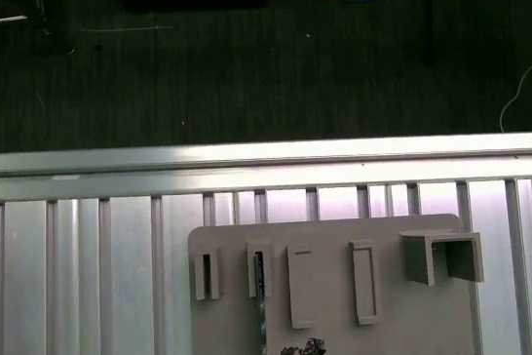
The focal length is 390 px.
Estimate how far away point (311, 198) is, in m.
0.303
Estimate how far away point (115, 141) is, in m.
1.122
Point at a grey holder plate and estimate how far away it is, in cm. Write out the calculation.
Position in the image: (382, 287)
Opposite edges: (193, 329), (473, 318)
Span in the image = √((473 − 193)² + (329 − 318)²) = 280 px
True span ≈ 21.0 cm
Depth = focal length × true span / span in the image = 390 × 21.0 / 280 = 29.2 cm
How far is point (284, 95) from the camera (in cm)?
115.7
